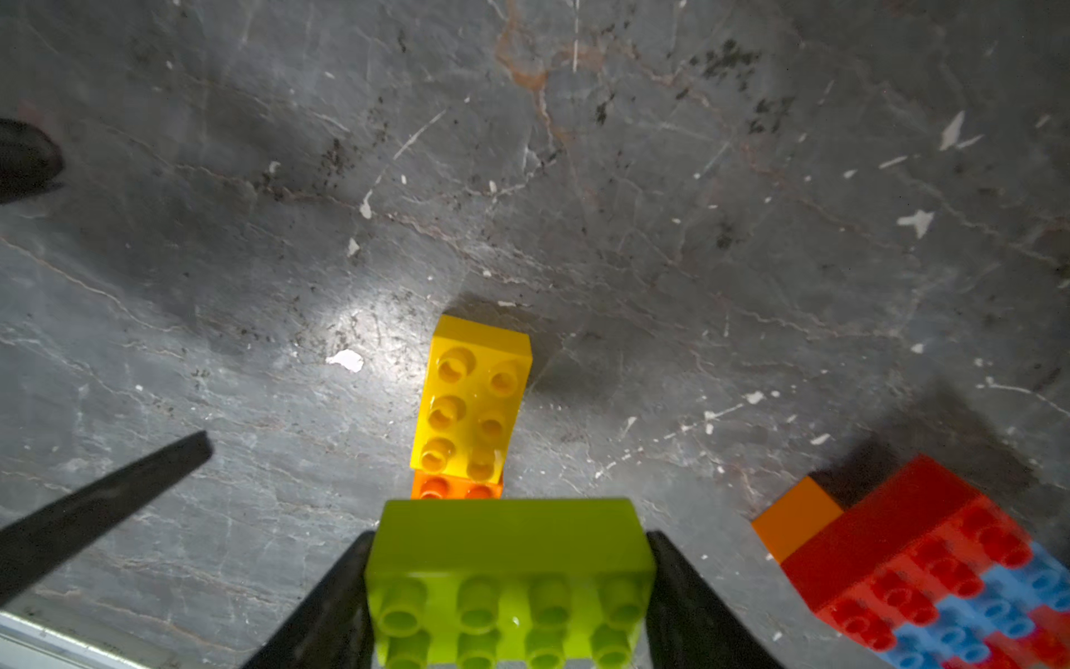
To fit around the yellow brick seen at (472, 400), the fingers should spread 3.1 centimeters.
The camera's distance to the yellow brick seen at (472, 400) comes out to 12.1 centimeters.
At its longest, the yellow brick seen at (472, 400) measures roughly 5.0 centimeters.
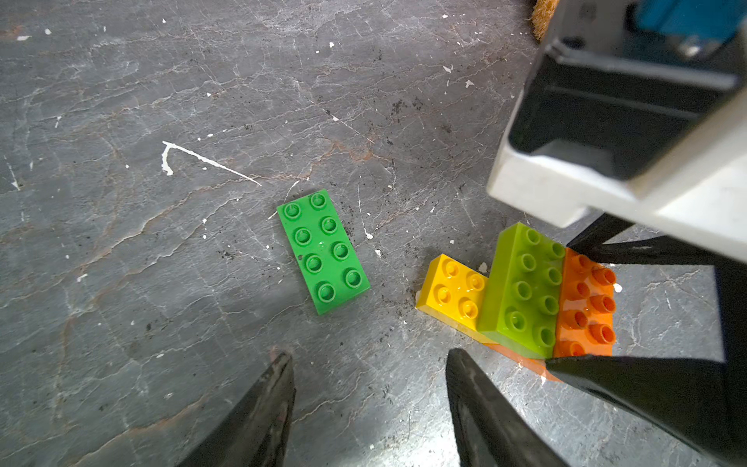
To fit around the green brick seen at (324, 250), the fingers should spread 3.2 centimeters.
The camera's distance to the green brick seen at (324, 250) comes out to 15.0 centimeters.
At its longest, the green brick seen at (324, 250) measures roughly 6.3 centimeters.
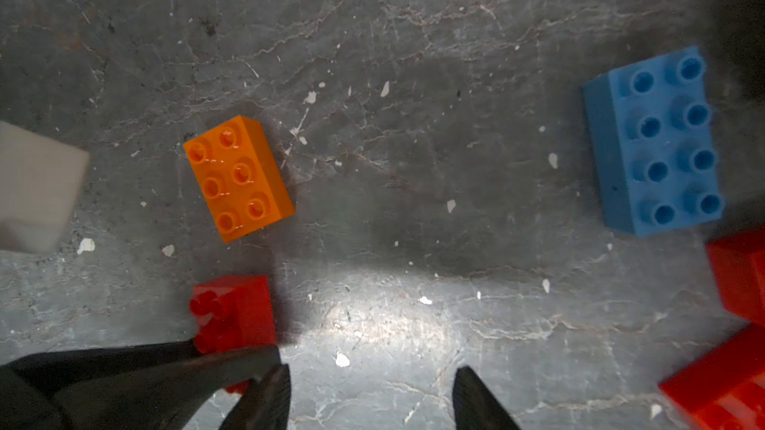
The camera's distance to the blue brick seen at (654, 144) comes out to 11.9 centimeters.
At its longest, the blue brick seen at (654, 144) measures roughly 6.3 centimeters.
